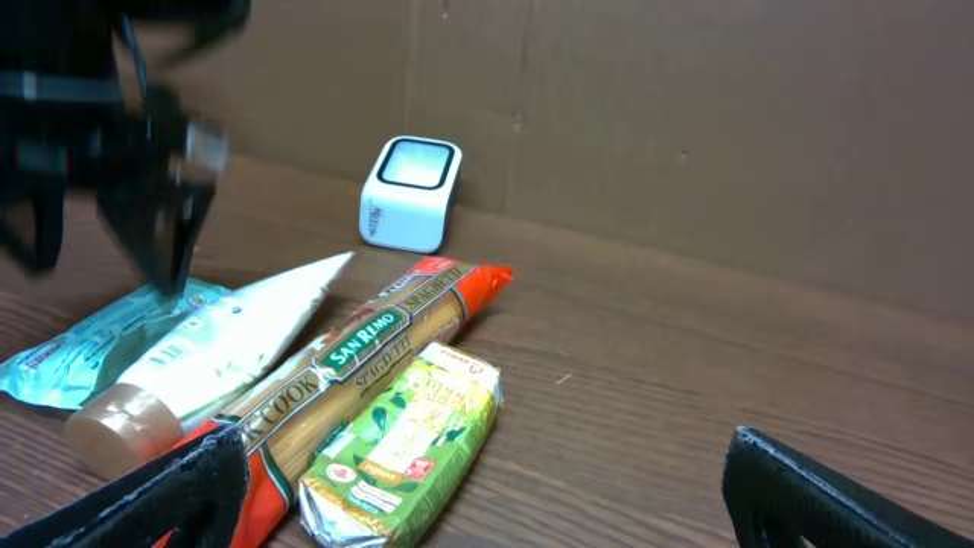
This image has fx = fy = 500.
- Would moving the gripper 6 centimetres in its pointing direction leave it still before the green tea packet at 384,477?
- Yes.
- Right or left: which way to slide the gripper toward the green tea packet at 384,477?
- Left.
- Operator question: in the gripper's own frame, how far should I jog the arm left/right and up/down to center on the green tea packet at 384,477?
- Left 5.0 centimetres; down 12.5 centimetres.
